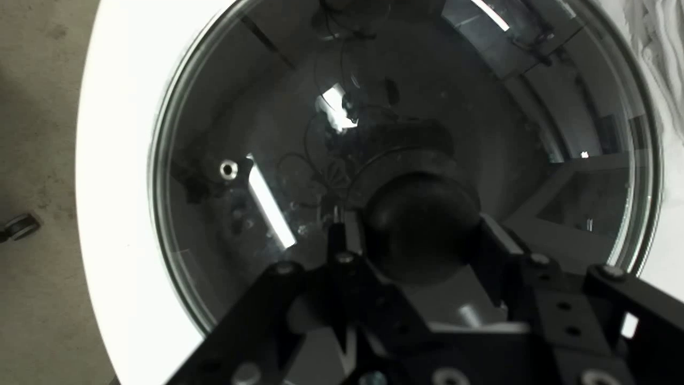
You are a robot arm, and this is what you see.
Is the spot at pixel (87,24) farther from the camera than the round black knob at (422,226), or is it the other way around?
The spot at pixel (87,24).

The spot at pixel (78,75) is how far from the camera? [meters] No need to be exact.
About 1.06 m.

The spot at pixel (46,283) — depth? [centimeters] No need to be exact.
About 118 cm.

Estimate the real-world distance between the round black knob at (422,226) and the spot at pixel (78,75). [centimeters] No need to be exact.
About 122 cm.

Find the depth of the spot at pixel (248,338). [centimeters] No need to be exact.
About 9 cm.

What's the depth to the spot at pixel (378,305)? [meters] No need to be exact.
About 0.10 m.

